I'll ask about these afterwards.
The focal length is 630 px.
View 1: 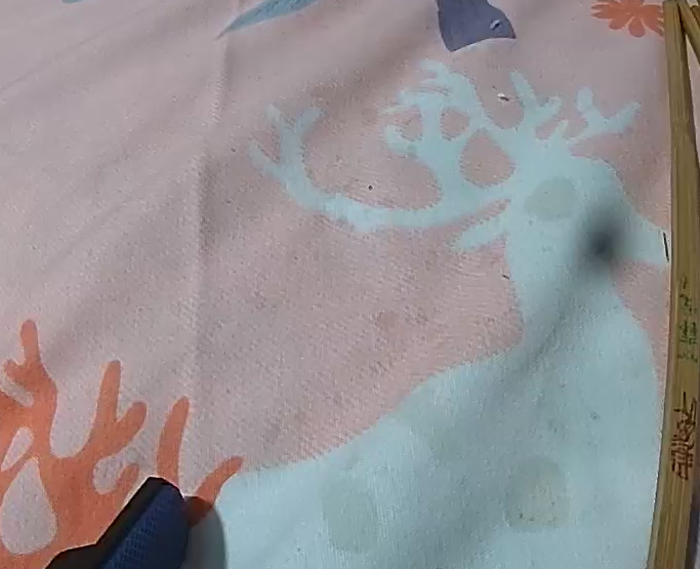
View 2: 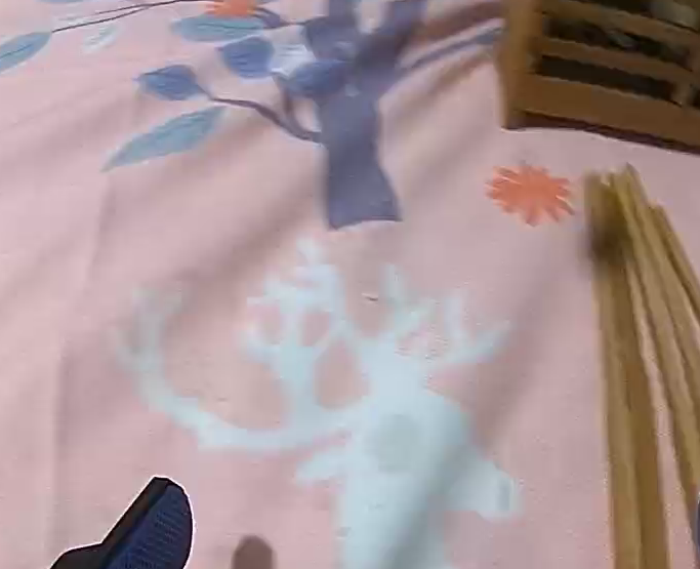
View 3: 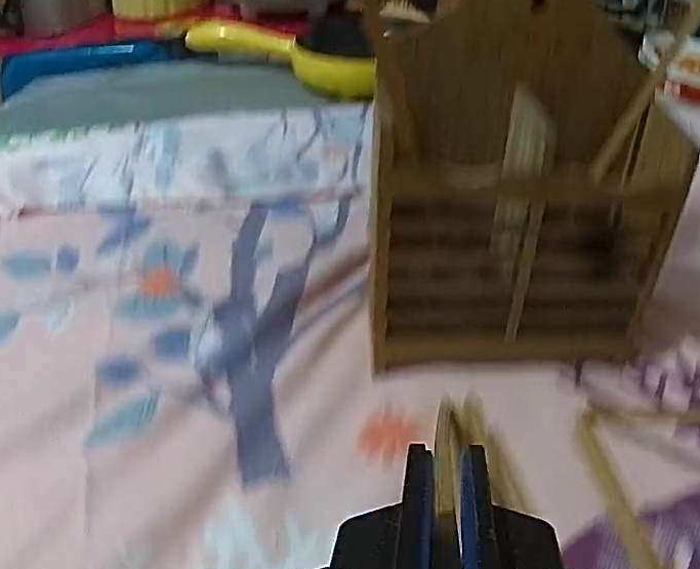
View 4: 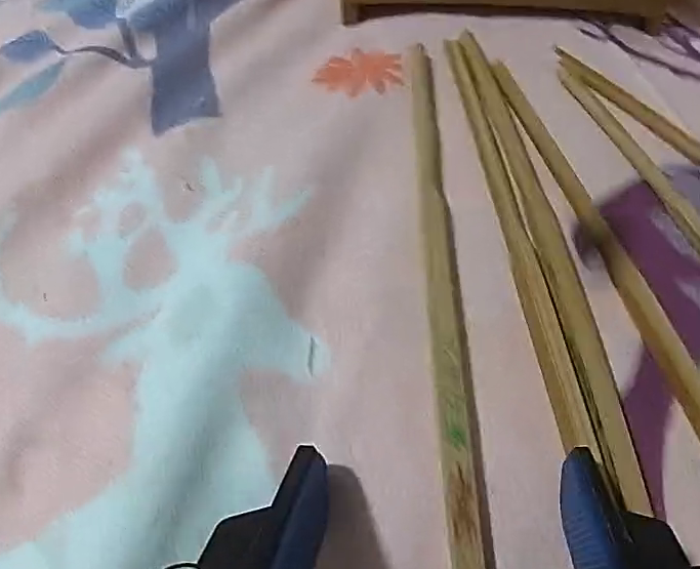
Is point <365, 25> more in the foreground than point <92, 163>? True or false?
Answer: False
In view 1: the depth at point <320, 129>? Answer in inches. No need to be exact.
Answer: 7 in
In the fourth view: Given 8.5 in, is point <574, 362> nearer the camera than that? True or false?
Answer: True
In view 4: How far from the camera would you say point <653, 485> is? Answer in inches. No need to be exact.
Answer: 5 in
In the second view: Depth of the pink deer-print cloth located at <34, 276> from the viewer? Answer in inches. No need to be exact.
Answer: 7 in
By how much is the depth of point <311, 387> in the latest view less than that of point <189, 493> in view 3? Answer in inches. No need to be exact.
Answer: 5 in
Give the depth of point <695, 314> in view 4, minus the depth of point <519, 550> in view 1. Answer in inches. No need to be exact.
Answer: 2 in
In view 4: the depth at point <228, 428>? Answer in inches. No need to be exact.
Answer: 5 in
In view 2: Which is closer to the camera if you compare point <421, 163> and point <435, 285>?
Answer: Point <435, 285>
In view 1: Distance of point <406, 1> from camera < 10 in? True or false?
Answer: True
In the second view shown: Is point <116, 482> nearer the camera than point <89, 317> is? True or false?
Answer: True
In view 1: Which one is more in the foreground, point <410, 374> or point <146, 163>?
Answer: Point <410, 374>
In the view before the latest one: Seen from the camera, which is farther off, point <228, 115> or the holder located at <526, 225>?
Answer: Point <228, 115>
